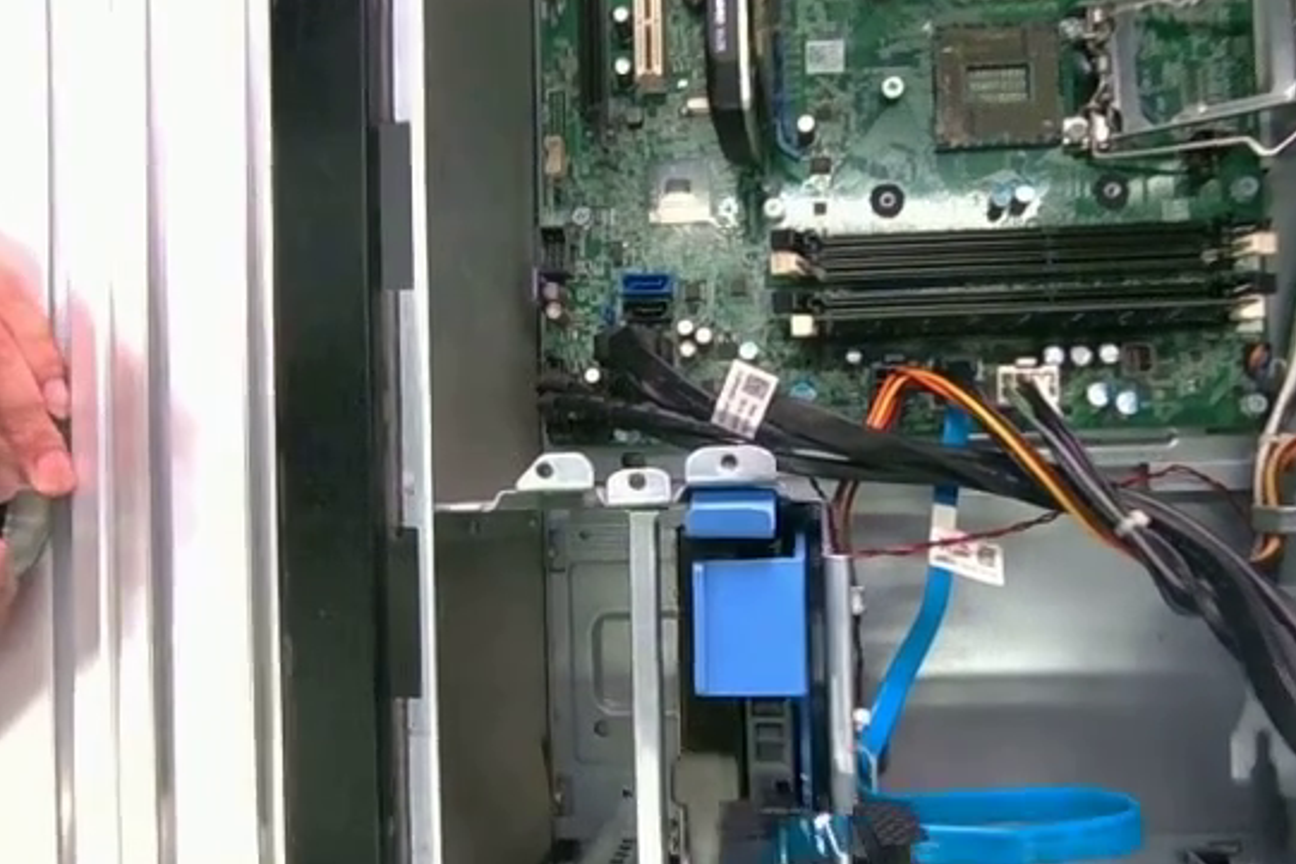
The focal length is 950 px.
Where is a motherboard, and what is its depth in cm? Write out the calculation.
Location: (830, 166)
Opposite edges: (540, 166), (1263, 166)
Apparent span = 1263 − 540 = 723 px
Real span ≈ 24.3 cm
Depth = focal length × real span ÷ apparent span = 950 × 24.3 ÷ 723 = 31.9 cm
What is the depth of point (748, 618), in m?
0.182
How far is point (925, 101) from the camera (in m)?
0.322
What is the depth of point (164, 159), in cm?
36.3
